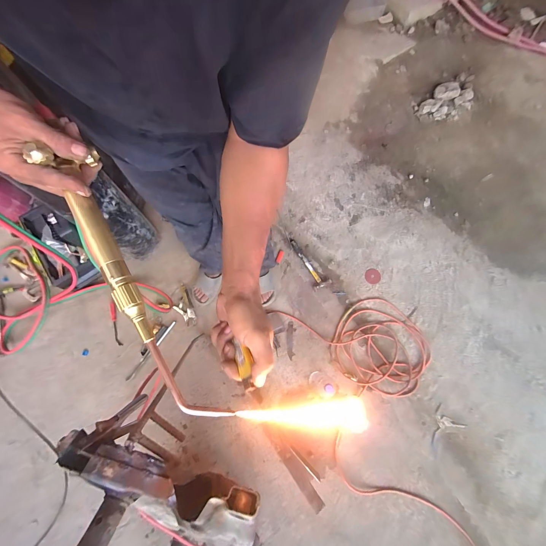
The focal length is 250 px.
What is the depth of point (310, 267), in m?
1.264
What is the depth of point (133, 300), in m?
0.263
